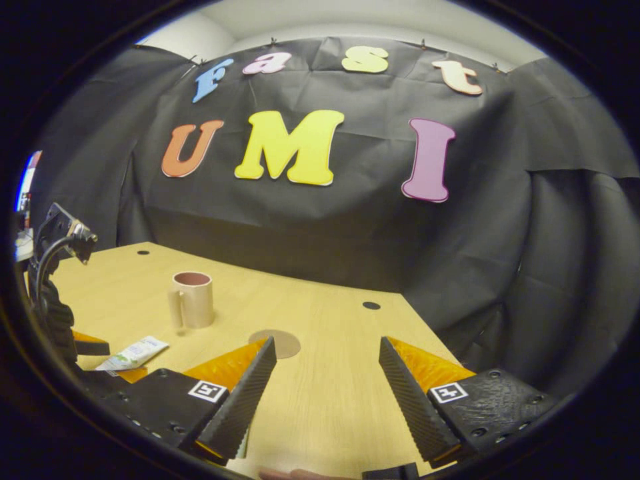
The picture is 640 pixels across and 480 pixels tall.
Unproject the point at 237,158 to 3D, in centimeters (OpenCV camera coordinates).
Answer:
(-31.3, -34.9, 70.6)

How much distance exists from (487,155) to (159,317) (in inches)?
40.40

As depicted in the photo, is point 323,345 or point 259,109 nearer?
point 323,345

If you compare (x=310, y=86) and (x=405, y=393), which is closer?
(x=405, y=393)

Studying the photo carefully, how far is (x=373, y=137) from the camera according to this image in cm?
59.6

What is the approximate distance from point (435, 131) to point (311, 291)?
0.691 metres

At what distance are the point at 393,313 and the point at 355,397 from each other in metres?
0.351

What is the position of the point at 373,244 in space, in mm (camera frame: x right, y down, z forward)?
(169, 15, 665)

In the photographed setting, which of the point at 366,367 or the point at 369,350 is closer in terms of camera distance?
the point at 366,367

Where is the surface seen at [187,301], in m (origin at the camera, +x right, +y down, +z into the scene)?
(-0.237, 0.120, 0.309)

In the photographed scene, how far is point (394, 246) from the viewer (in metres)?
0.652

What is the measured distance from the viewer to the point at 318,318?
47.5cm

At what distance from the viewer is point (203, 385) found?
6.5 cm

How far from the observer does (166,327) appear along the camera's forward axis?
29.5 cm

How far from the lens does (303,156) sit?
655 millimetres

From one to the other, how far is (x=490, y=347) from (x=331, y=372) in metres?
0.592

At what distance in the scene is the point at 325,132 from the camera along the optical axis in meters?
0.630

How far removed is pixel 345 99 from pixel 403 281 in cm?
77.9

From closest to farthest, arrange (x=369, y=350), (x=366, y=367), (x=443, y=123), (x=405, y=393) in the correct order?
(x=405, y=393), (x=366, y=367), (x=369, y=350), (x=443, y=123)

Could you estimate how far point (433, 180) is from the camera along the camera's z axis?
53.9 cm

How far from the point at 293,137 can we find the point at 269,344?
2.356 feet

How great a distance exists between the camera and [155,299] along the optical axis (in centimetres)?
38.3

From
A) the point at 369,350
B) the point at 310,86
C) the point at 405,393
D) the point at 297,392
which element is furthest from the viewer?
the point at 310,86
